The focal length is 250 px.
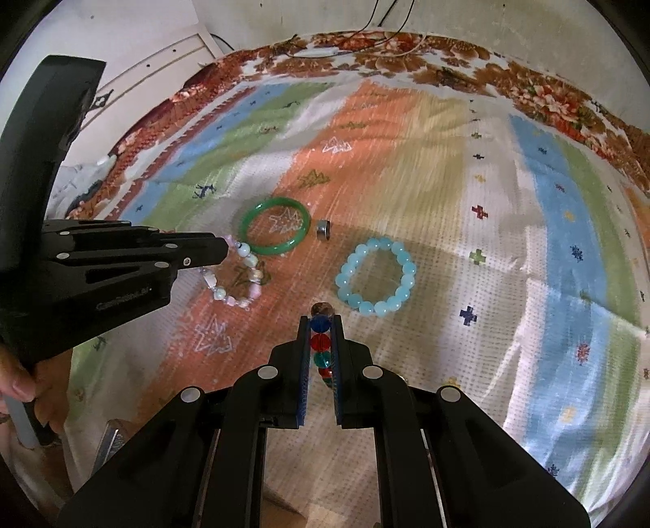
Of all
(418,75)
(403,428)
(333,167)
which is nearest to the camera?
(403,428)

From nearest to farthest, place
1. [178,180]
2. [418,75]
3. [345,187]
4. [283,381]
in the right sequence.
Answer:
1. [283,381]
2. [345,187]
3. [178,180]
4. [418,75]

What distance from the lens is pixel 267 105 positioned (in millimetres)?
435

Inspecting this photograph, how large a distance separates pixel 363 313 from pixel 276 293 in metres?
0.076

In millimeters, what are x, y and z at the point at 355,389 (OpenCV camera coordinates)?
(10, 38, 70)

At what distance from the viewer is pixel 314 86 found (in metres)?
0.456

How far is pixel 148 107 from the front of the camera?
615 mm

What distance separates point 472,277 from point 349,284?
107 millimetres

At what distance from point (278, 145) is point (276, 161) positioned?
46mm

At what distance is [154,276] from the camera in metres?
0.084

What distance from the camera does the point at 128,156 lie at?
0.463 m

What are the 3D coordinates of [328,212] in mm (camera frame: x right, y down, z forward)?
(5, -55, 251)

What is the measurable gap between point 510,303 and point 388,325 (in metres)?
0.110

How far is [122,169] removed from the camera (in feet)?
1.428

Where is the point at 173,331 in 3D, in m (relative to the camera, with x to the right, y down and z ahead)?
(-0.143, 0.062, 0.200)

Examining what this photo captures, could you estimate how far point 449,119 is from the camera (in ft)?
1.059

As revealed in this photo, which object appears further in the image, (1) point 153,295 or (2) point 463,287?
(2) point 463,287

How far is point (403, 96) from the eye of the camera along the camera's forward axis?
1.226 feet

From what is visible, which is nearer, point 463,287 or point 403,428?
point 403,428

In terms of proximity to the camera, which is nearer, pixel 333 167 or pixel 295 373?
pixel 295 373

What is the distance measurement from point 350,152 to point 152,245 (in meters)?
0.260

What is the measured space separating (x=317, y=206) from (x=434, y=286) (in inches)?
5.66

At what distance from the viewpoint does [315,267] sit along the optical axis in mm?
220
